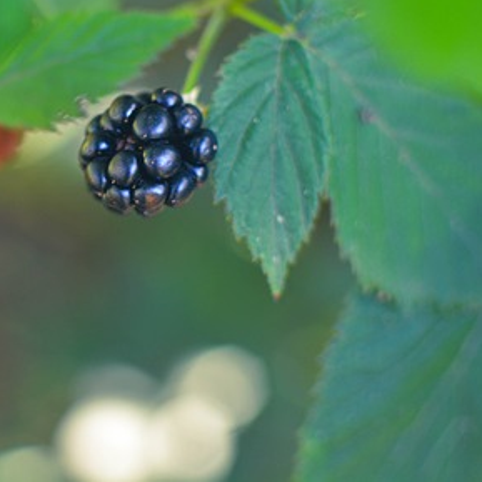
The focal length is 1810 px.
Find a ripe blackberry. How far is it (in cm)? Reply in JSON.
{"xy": [147, 152], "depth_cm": 23.2}
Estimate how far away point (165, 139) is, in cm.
23.2
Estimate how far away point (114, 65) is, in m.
0.242
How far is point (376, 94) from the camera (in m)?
0.244
